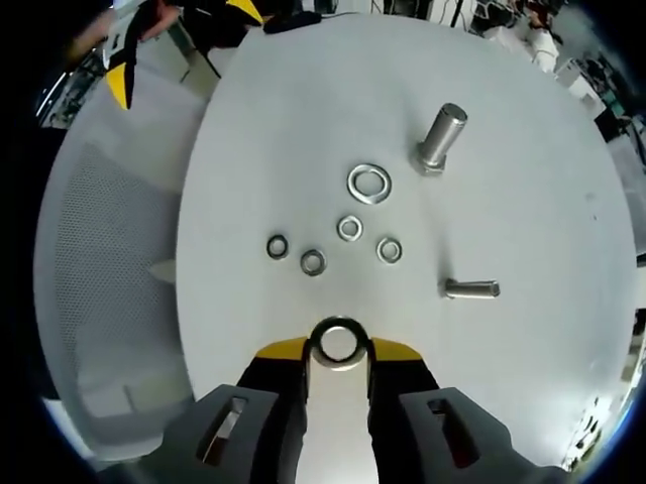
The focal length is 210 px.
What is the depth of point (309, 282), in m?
0.153
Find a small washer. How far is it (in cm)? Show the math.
Position in the image: (387, 242)
Edges: (389, 237), (389, 263)
Apparent size = 263 - 237 = 26 px
Physical size ≈ 1.9 cm
Distance = focal length * physical size / apparent size = 210 * 1.9 / 26 = 15.3 cm
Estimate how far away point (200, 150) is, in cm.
18.5
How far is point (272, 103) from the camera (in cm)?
18.8
